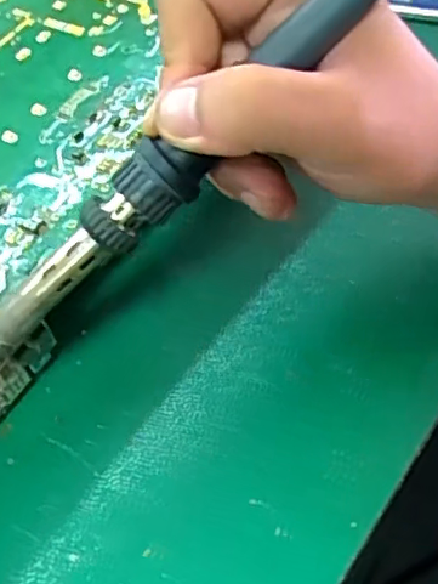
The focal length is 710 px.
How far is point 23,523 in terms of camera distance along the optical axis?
0.24 m

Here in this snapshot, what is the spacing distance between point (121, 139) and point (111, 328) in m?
0.07

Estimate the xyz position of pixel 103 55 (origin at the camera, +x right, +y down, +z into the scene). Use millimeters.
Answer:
(-50, -103, 319)

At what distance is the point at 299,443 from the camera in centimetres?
25.3

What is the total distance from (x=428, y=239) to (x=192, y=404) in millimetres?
123

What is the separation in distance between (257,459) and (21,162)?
0.476 ft

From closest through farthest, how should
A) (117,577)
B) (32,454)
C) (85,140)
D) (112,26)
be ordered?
1. (117,577)
2. (32,454)
3. (85,140)
4. (112,26)

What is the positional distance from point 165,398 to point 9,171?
0.346 ft

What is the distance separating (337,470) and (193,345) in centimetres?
7.5

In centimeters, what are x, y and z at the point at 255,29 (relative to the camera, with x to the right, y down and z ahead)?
(1.1, -7.8, 21.4)

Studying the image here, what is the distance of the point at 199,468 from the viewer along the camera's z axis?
24.8 centimetres

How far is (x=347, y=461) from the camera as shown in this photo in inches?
9.66

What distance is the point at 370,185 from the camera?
0.681 ft

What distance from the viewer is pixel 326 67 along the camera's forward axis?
20.1cm

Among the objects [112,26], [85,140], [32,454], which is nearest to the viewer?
[32,454]

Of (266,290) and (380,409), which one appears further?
(266,290)

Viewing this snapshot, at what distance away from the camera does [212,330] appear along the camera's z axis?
11.19 inches

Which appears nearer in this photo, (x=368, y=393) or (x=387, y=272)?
(x=368, y=393)

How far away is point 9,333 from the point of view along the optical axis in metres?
0.22

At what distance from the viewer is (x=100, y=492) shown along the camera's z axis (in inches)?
9.59

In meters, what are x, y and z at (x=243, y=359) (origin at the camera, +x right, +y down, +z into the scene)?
(0.010, 0.027, 0.276)

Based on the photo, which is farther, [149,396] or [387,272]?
[387,272]

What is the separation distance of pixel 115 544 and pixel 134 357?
72 millimetres
